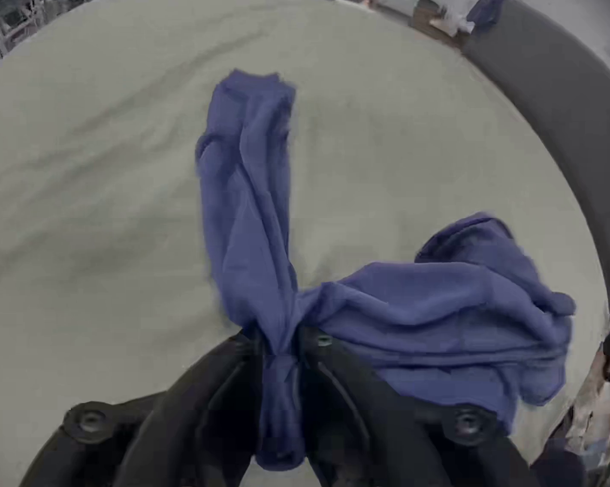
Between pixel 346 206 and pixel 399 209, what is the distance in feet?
0.173

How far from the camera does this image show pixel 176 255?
140 mm

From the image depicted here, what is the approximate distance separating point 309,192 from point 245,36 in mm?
333

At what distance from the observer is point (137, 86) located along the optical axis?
190mm

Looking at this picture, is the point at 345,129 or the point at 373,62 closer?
the point at 345,129

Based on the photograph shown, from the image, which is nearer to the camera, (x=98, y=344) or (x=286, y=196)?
(x=98, y=344)

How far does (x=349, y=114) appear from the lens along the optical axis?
0.250 m

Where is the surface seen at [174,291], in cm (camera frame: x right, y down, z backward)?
(-7.8, 3.0, -13.2)

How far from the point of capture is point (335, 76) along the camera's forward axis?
28.7cm

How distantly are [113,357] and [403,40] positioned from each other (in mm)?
938

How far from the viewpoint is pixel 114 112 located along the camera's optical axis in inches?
6.65

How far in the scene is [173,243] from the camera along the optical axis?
0.467 ft

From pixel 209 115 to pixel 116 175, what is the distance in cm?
10.2

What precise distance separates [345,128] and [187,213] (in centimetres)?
18.0

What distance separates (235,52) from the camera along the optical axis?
26.0 centimetres

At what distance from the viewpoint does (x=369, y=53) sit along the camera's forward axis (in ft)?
1.244

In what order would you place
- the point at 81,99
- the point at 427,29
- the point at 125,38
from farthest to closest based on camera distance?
1. the point at 427,29
2. the point at 125,38
3. the point at 81,99

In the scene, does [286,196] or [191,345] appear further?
[286,196]

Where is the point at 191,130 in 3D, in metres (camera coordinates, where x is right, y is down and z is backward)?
(-0.098, -0.099, -0.183)

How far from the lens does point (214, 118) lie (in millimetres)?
192

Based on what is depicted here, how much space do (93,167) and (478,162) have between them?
0.472 m

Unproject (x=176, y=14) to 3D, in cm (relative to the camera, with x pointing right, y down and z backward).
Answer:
(-26.5, -49.2, -31.2)

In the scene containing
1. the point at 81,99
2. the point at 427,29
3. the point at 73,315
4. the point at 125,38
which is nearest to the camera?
the point at 73,315
